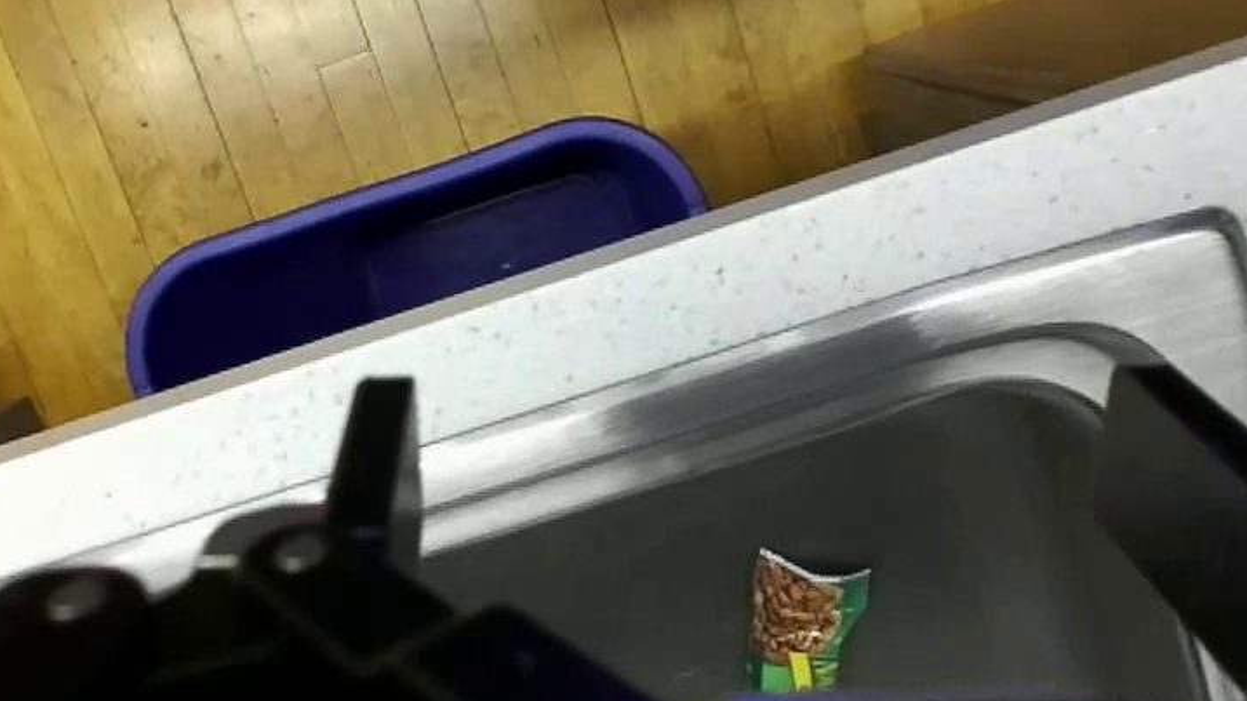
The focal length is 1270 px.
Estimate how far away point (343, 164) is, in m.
1.315
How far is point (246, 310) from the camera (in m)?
0.976
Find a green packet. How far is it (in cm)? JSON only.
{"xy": [807, 604], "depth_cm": 56.3}
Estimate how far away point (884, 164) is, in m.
0.427
